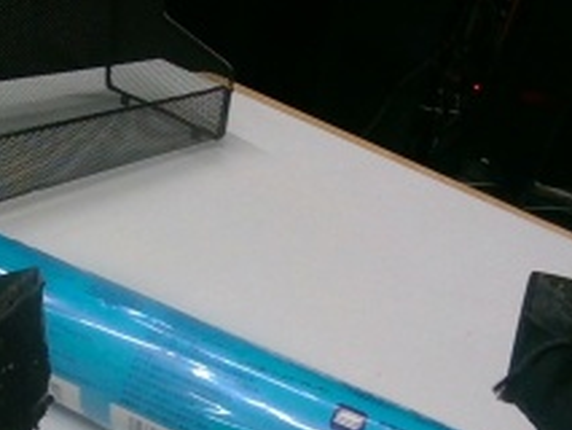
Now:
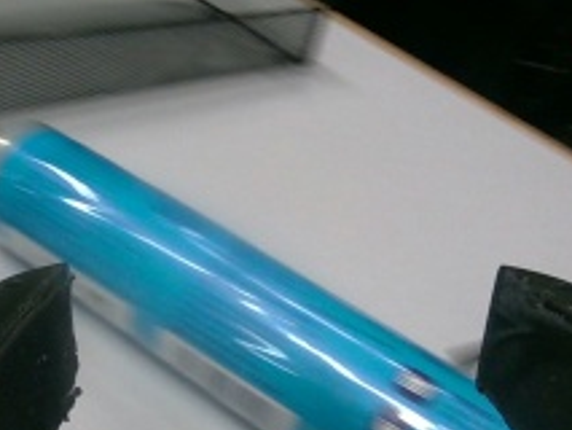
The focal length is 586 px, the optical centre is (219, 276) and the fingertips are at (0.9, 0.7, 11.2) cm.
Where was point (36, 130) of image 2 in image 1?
out of view
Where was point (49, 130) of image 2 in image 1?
out of view
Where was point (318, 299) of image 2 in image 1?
[254, 356]
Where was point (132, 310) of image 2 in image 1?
[82, 391]
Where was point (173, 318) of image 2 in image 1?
[121, 392]
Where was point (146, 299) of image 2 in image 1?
[94, 378]
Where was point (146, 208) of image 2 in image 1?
[85, 293]
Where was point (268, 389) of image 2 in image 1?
out of view
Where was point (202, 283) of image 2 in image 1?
[146, 356]
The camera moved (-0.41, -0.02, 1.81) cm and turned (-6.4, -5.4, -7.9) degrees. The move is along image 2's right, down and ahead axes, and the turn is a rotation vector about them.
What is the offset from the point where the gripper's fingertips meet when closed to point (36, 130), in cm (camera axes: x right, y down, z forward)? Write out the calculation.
In image 1: out of view, so can't triangulate
Depth ≈ 26.6 cm
Right of the camera = (x − centre x) × depth / focal length = (36 − 219) × 26.6 / 586 = -8.3 cm
Down from the camera = (y − centre y) × depth / focal length = (130 − 276) × 26.6 / 586 = -6.6 cm
From the fingertips = (right, down, depth) − fingertips = (-8.3, -6.6, 26.6) − (0.9, 0.7, 11.2) = (-9.2, -7.3, 15.4) cm
Would the fingertips close on that exact spot? no
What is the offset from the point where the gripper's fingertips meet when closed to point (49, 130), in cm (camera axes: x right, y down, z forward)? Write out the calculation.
In image 1: out of view, so can't triangulate
Depth ≈ 26.9 cm
Right of the camera = (x − centre x) × depth / focal length = (49 − 219) × 26.9 / 586 = -7.8 cm
Down from the camera = (y − centre y) × depth / focal length = (130 − 276) × 26.9 / 586 = -6.7 cm
From the fingertips = (right, down, depth) − fingertips = (-7.8, -6.7, 26.9) − (0.9, 0.7, 11.2) = (-8.7, -7.4, 15.7) cm
Would the fingertips close on that exact spot? no
